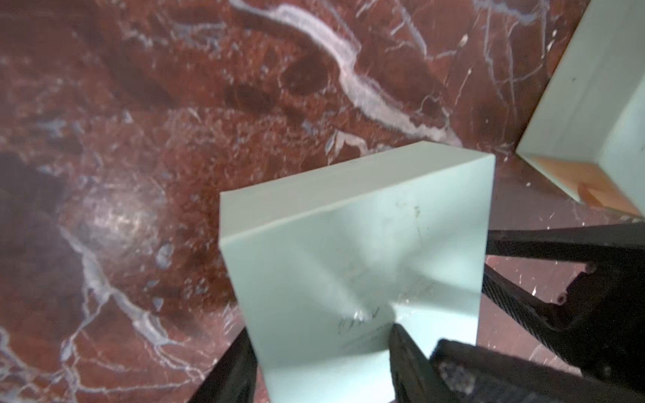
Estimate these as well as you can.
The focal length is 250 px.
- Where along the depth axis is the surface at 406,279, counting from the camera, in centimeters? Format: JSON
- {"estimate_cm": 8.9}
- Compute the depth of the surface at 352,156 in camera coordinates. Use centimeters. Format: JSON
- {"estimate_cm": 10.7}
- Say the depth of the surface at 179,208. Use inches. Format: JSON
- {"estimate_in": 3.5}
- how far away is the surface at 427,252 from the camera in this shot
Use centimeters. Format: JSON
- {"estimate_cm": 8.9}
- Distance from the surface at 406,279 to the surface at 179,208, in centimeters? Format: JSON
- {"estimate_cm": 8.3}
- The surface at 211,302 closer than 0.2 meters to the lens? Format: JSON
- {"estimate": true}
